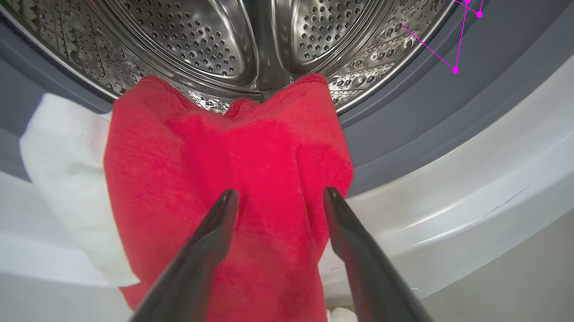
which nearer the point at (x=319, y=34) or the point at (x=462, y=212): The point at (x=462, y=212).
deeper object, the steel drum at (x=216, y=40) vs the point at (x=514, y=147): The steel drum at (x=216, y=40).
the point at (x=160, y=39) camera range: 38.9 cm.
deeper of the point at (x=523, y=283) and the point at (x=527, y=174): The point at (x=523, y=283).
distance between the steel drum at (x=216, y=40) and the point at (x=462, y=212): 45.6 cm.
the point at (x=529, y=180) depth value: 14.8 cm.
